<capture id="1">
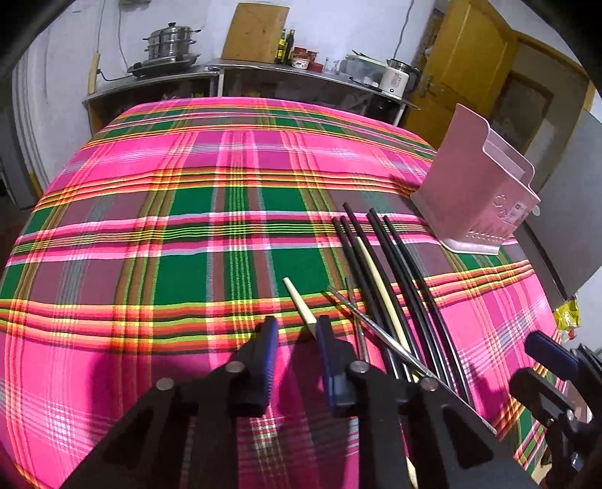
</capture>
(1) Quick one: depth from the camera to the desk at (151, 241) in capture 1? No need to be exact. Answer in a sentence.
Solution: The desk at (151, 241) in capture 1 appears at a camera distance of 14 cm.
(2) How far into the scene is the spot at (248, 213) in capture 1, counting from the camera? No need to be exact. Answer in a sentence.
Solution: From where the picture was taken, the spot at (248, 213) in capture 1 is about 18 cm away.
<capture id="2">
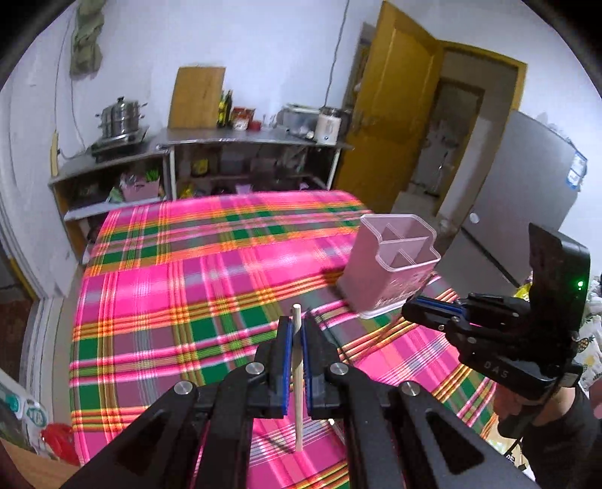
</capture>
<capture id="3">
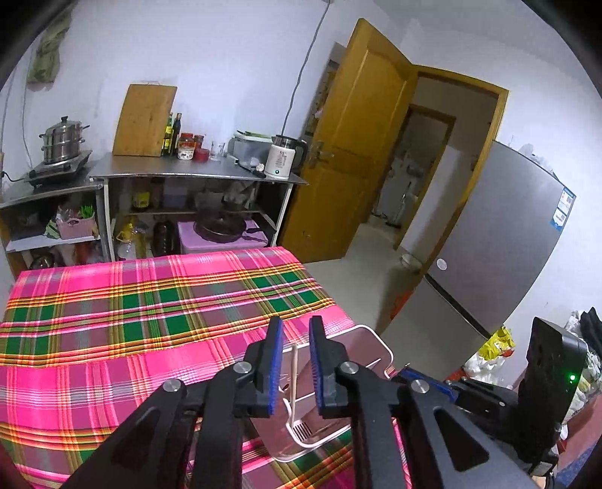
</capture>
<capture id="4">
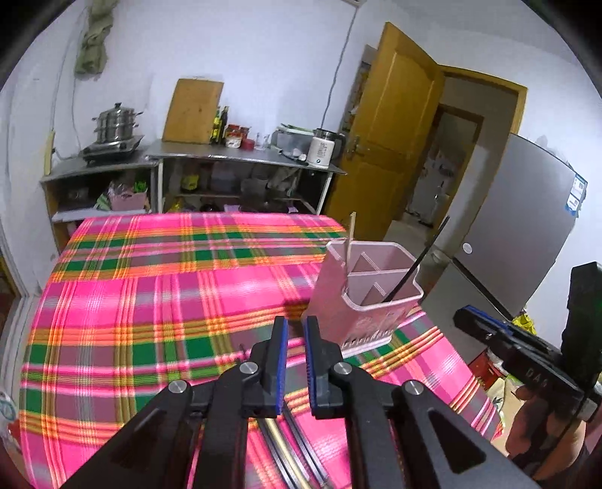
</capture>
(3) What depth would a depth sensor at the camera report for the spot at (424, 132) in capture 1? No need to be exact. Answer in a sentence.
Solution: The photo places the spot at (424, 132) in capture 1 at a depth of 126 cm.
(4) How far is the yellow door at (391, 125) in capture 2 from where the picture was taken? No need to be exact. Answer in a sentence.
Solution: The camera sees the yellow door at (391, 125) in capture 2 at a depth of 147 cm.
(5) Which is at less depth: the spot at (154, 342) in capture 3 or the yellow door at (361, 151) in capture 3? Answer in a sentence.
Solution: Between the spot at (154, 342) in capture 3 and the yellow door at (361, 151) in capture 3, the one that comes first in depth is the spot at (154, 342) in capture 3.
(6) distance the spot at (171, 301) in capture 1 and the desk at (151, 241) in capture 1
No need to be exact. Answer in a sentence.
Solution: In the real scene, the spot at (171, 301) in capture 1 and the desk at (151, 241) in capture 1 are separated by 5 cm, point to point.
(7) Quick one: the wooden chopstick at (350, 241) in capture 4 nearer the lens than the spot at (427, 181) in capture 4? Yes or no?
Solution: yes
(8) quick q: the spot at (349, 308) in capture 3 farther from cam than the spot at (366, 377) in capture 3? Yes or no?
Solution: yes
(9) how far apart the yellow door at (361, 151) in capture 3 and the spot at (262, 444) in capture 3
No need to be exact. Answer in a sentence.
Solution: A straight line from the yellow door at (361, 151) in capture 3 to the spot at (262, 444) in capture 3 would be 176 cm long.
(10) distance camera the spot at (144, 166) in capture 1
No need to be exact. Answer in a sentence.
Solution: Measured from the camera, the spot at (144, 166) in capture 1 is 19 cm away.
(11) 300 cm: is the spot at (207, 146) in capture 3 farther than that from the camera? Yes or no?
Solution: no
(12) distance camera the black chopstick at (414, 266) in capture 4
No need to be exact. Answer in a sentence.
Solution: From the lens, the black chopstick at (414, 266) in capture 4 is about 27 cm away.
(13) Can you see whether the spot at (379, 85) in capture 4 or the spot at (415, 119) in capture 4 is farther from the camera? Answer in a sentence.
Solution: Comparing the spot at (415, 119) in capture 4 and the spot at (379, 85) in capture 4, the more distant object is the spot at (415, 119) in capture 4.
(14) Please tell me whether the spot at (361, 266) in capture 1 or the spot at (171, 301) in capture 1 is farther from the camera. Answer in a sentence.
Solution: Seen from the camera, of the spot at (361, 266) in capture 1 and the spot at (171, 301) in capture 1 the further one is the spot at (361, 266) in capture 1.
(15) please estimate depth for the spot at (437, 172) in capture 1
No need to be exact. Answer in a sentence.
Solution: From the lens, the spot at (437, 172) in capture 1 is about 22 cm away.
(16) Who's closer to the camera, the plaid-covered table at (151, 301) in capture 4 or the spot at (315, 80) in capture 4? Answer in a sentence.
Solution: From the camera's viewpoint, the closer of the plaid-covered table at (151, 301) in capture 4 and the spot at (315, 80) in capture 4 is the plaid-covered table at (151, 301) in capture 4.
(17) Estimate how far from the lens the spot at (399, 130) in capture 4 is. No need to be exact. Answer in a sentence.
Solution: The scene depth at the spot at (399, 130) in capture 4 is 146 cm.
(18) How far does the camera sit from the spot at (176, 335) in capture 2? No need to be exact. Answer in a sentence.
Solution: The estimated depth of the spot at (176, 335) in capture 2 from the camera is 28 cm.
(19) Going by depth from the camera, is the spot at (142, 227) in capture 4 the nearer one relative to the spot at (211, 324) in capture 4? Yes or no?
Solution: no
